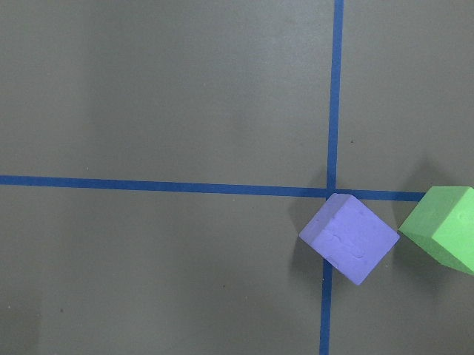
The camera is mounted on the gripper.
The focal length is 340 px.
In a horizontally flipped copy of this image, which side of the purple cube at column 344, row 232 would the green cube at column 440, row 223 be on, right or left? left
Which side of the green cube at column 440, row 223 would I tap, left or right as seen in the image, to move it farther from the purple cube at column 344, row 232? left
